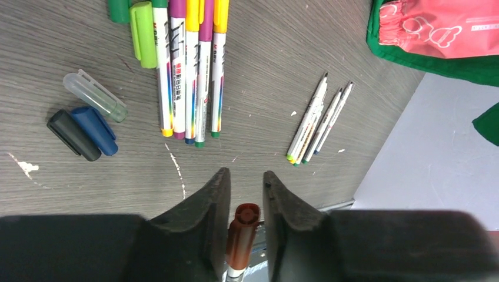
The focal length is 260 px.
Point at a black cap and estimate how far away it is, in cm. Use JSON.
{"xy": [63, 126], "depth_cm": 16.0}
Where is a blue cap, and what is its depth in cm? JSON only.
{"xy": [85, 114], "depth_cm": 16.3}
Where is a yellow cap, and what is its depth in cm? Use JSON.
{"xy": [220, 13], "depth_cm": 19.4}
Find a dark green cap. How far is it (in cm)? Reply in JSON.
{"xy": [116, 19], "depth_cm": 15.3}
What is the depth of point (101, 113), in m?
0.174
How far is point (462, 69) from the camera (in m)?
0.369
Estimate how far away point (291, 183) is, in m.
0.444
